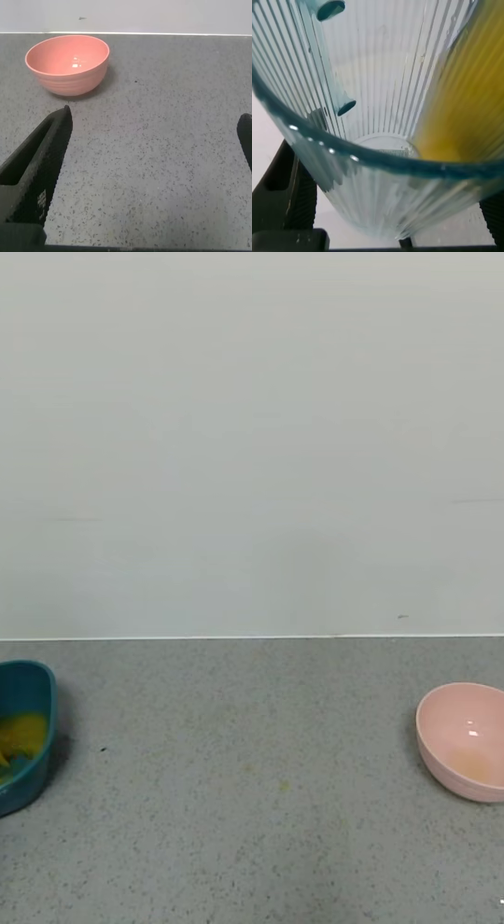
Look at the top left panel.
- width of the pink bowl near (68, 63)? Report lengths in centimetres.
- Probably around 13.4 centimetres.
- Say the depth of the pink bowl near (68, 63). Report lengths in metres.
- Close to 0.452 metres.
